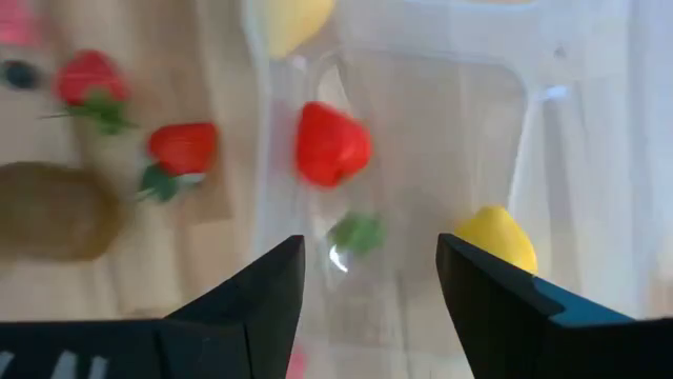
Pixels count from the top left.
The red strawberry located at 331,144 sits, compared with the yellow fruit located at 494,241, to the left in the photo.
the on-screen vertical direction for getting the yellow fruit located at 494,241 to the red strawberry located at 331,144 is up
